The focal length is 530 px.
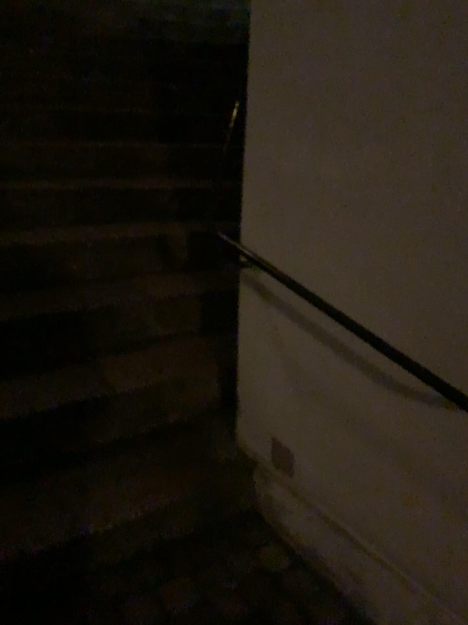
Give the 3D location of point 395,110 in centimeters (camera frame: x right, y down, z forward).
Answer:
(32, -39, 105)

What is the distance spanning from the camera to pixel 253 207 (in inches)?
58.3

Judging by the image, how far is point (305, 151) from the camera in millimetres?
1281

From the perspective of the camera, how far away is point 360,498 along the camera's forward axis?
132 cm

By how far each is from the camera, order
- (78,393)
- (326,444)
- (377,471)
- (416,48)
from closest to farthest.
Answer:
(416,48), (377,471), (326,444), (78,393)

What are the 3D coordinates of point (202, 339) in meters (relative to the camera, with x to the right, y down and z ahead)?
(-0.13, 0.14, 2.15)

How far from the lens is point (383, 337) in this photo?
118cm

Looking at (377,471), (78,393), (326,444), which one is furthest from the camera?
(78,393)

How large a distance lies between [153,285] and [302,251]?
3.27 ft

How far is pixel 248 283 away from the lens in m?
1.56

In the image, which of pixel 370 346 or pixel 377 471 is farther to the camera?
pixel 377 471

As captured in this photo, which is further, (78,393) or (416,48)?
(78,393)

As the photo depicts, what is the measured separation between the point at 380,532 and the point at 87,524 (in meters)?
0.76

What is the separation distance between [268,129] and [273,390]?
73 centimetres

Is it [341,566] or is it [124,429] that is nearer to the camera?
[341,566]

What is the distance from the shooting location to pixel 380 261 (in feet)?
3.79

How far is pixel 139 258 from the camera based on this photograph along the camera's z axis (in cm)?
232

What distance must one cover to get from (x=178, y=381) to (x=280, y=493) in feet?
1.78

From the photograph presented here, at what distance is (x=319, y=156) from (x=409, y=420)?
2.09 feet

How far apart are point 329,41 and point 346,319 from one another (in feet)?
2.02

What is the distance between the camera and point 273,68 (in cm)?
132

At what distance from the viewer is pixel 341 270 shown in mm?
1257

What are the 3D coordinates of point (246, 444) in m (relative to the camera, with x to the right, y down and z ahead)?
(0.04, 0.45, 1.71)
